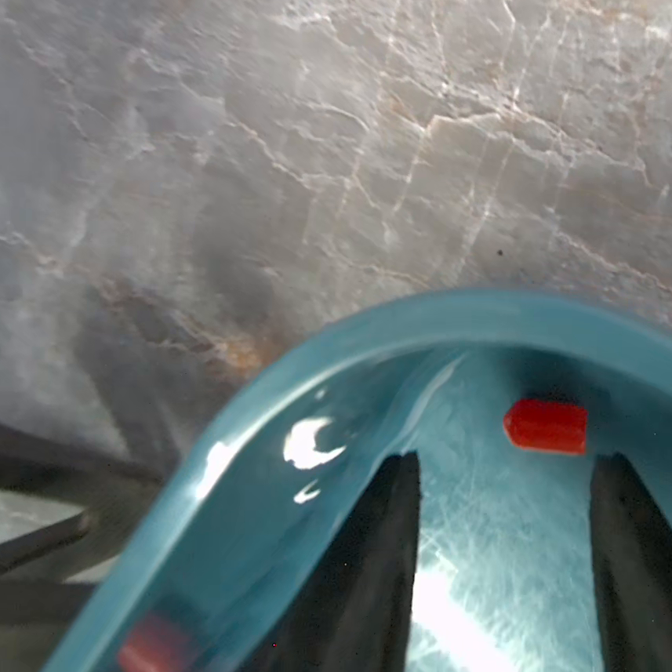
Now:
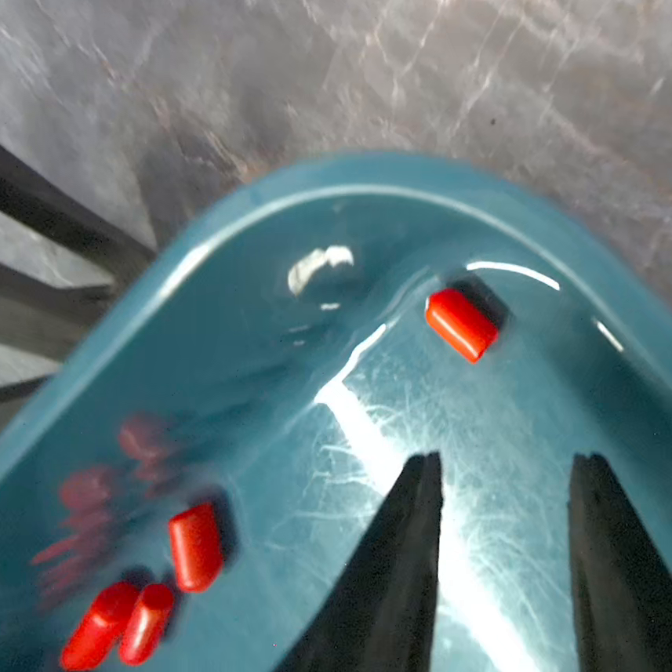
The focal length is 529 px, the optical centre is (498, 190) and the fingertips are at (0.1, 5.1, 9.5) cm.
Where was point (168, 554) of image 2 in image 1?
out of view
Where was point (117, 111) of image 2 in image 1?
[53, 303]
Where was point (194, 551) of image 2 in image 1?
out of view
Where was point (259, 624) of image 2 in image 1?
out of view
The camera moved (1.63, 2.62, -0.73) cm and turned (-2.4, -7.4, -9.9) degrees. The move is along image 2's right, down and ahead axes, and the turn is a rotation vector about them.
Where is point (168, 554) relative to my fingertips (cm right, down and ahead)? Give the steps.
In image 1: out of view, so can't triangulate
Depth by eye ≈ 14.5 cm
Right of the camera ≈ -9.1 cm
Down from the camera ≈ 9.4 cm
From the fingertips = (right, down, depth) − fingertips = (-9.1, 9.4, 14.5) − (0.1, 5.1, 9.5) = (-9.2, 4.3, 5.0) cm
Between the fingers? no
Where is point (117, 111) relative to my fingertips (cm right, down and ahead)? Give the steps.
In image 1: (53, 303)
Lens distortion: small, but non-square pixels can throw off triangulation
Depth by eye ≈ 17.2 cm
Right of the camera ≈ -12.5 cm
Down from the camera ≈ -2.4 cm
From the fingertips = (right, down, depth) − fingertips = (-12.5, -2.4, 17.2) − (0.1, 5.1, 9.5) = (-12.6, -7.5, 7.7) cm
Between the fingers? no
